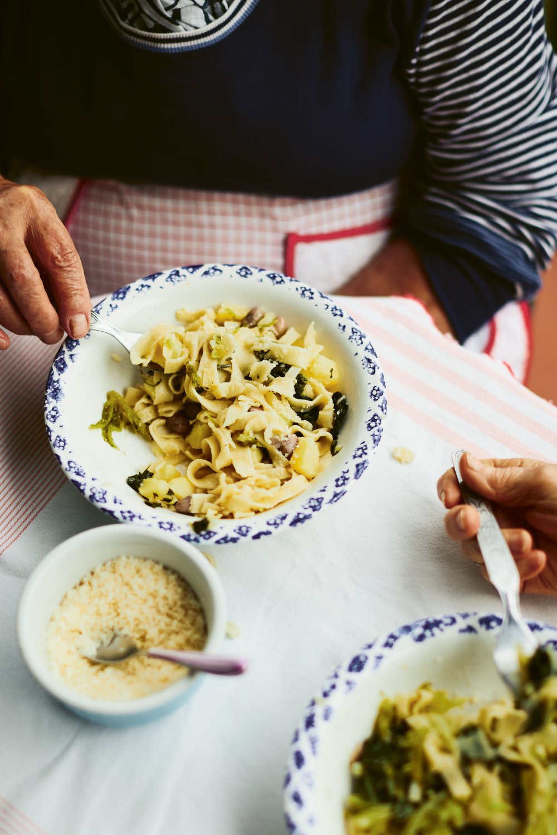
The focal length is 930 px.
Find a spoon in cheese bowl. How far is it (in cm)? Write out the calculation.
Position in the image: (184, 658)
Endpoints: (85, 656), (247, 666)
Size in pixels = sqrt((247 - 85)^2 + (666 - 656)^2) = 162 px
Real size: about 8.9 cm
Depth = focal length * real size / size in pixels = 930 * 8.9 / 162 = 51.1 cm
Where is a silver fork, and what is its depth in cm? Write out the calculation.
Position in the image: (504, 586)
Endpoints: (463, 449), (521, 691)
Size in pixels = sqrt((521 - 463)^2 + (691 - 449)^2) = 249 px
Real size: about 14.2 cm
Depth = focal length * real size / size in pixels = 930 * 14.2 / 249 = 53.0 cm
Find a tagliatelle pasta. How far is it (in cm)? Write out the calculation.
Position in the image: (230, 412)
Endpoints: (107, 440), (335, 387)
Size in pixels = sqrt((335 - 107)^2 + (440 - 387)^2) = 234 px
Real size: about 16.6 cm
Depth = focal length * real size / size in pixels = 930 * 16.6 / 234 = 66.0 cm
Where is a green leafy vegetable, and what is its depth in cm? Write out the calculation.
Position in the image: (338, 419)
Endpoints: (334, 454), (341, 392)
Size in pixels = sqrt((341 - 334)^2 + (454 - 392)^2) = 62 px
Real size: about 4.5 cm
Depth = focal length * real size / size in pixels = 930 * 4.5 / 62 = 67.5 cm
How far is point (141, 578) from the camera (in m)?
0.551
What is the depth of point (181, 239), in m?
0.873
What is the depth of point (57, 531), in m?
0.621
